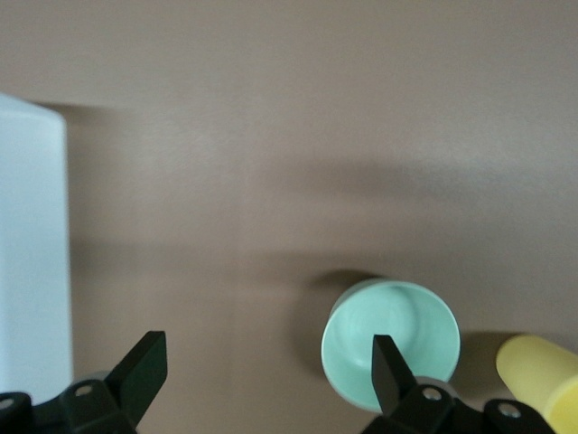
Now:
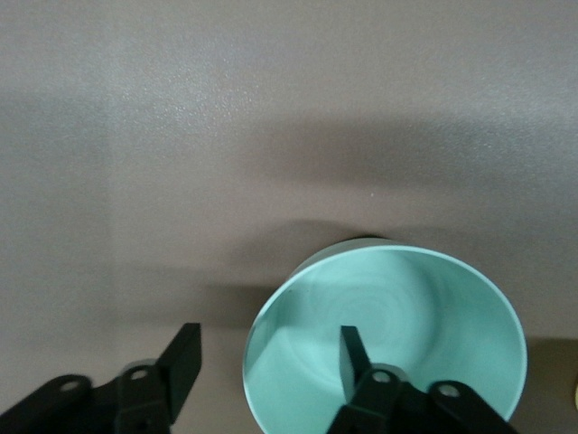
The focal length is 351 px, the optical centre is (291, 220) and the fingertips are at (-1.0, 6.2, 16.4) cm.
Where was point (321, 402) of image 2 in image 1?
[356, 373]
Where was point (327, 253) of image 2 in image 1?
[354, 290]
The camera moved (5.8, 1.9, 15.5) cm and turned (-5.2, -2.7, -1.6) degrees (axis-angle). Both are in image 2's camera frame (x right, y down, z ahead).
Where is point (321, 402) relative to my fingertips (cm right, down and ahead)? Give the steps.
Match in image 1: (356, 373)
Lens distortion: small
With the camera's turn undone = (356, 373) rotated by (5.2, 2.7, 1.6) degrees = (367, 340)
Shift in y = 340 - 402 = -62 px
Pixels from centre = 340 - 220 = 120 px
Depth = (focal length * move down - pixels from centre * move ahead) / shift = (351 * 1.9 - 120 * 15.5) / (-62) = (666.9 - 1860) / (-62) = -1193.1 / (-62) = 19.2 cm
Right of the camera = (x - centre x) * depth / focal length = (321 - 291) * 19.2 / 351 = 1.6 cm
Down from the camera = (y - centre y) * depth / focal length = (402 - 220) * 19.2 / 351 = 10.0 cm
Offset = (right, down, depth) - fingertips = (1.6, 10.0, 19.2) - (-1.0, 6.2, 16.4) = (2.6, 3.8, 2.8) cm
Between the fingers? no
